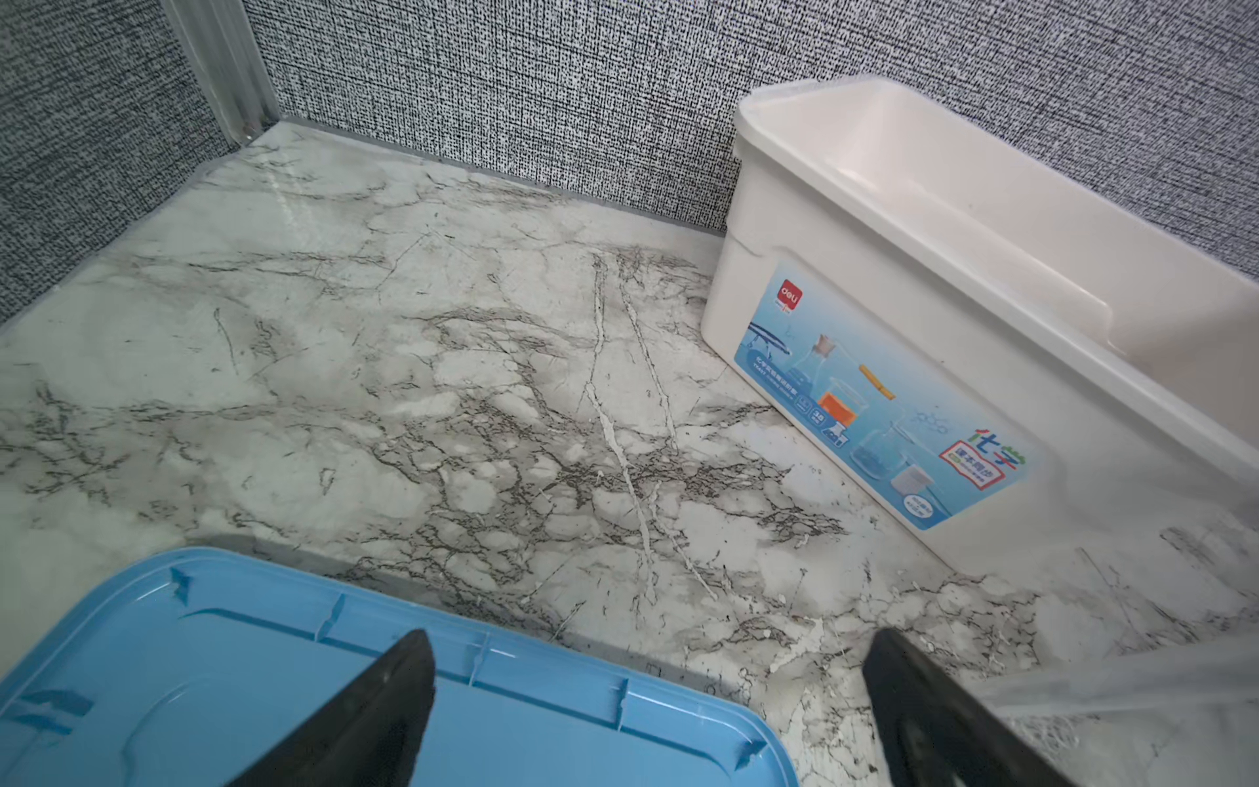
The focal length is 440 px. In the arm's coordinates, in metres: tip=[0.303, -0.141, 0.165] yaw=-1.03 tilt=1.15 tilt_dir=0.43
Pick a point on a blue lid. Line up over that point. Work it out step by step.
Blue lid: pixel (212, 646)
Where the gripper would land: (568, 724)
Offset right in the picture ≈ -0.164 m
Offset up in the picture ≈ 0.026 m
Picture right, in the arm's axes = (cos(yaw), sin(yaw)) = (cos(-1.03), sin(-1.03)) = (0.515, -0.857)
Picture up, in the arm's axes = (-sin(yaw), cos(yaw)) = (0.857, 0.515)
Move = offset right × picture right + offset up × picture up = -0.164 × (0.515, -0.857) + 0.026 × (0.857, 0.515) = (-0.062, 0.154) m
Target = tip + move = (0.303, -0.141) + (-0.062, 0.154) = (0.241, 0.013) m
Length of the move = √((-0.062)² + 0.154²) = 0.166 m
Already lined up (within 0.02 m)? 0.166 ≥ 0.02, so no
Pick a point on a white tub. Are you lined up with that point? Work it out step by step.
White tub: pixel (1007, 309)
Where the gripper would land: (568, 724)
Offset right in the picture ≈ 0.169 m
Offset up in the picture ≈ 0.138 m
Picture right, in the arm's axes = (cos(yaw), sin(yaw)) = (cos(-1.03), sin(-1.03)) = (0.515, -0.857)
Picture up, in the arm's axes = (-sin(yaw), cos(yaw)) = (0.857, 0.515)
Move = offset right × picture right + offset up × picture up = 0.169 × (0.515, -0.857) + 0.138 × (0.857, 0.515) = (0.205, -0.074) m
Target = tip + move = (0.303, -0.141) + (0.205, -0.074) = (0.508, -0.215) m
Length of the move = √(0.205² + (-0.074)²) = 0.218 m
Lined up (within 0.02 m)? 0.218 ≥ 0.02, so no
